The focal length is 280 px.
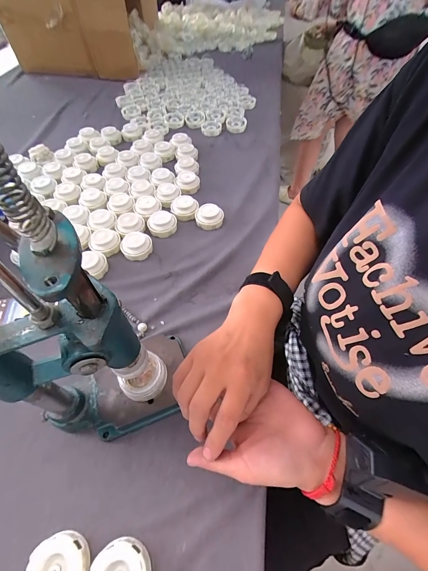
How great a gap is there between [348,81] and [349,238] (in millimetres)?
1340

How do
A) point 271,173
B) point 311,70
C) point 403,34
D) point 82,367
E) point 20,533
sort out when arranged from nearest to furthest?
point 82,367, point 20,533, point 271,173, point 403,34, point 311,70

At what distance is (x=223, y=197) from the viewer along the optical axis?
2.221ft

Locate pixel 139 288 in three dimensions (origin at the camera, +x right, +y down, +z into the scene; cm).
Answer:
(-14.2, 0.5, 52.5)

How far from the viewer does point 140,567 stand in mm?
294

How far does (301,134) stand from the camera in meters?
1.403

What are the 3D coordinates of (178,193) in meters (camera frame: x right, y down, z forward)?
(-0.085, -0.218, 0.658)

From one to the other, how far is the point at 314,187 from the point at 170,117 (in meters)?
0.761

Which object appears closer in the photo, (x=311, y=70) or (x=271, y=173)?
(x=271, y=173)

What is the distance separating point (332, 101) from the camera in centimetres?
130.3

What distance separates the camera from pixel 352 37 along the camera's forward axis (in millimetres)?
1133

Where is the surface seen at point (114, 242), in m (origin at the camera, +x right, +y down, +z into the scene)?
(-0.204, -0.088, 0.565)

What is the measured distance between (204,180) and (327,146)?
4.906 ft

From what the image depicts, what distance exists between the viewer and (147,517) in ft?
1.071

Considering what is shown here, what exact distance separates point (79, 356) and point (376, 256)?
0.272 metres

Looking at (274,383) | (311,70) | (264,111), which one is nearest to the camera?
(274,383)

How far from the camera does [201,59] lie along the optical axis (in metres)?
1.300

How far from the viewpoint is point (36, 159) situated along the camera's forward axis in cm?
75.6

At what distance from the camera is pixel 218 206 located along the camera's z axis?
628 mm

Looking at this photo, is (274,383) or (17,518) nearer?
(274,383)

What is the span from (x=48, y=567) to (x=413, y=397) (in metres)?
0.401

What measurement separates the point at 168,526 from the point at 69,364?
241 millimetres

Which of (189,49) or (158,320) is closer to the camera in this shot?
(158,320)
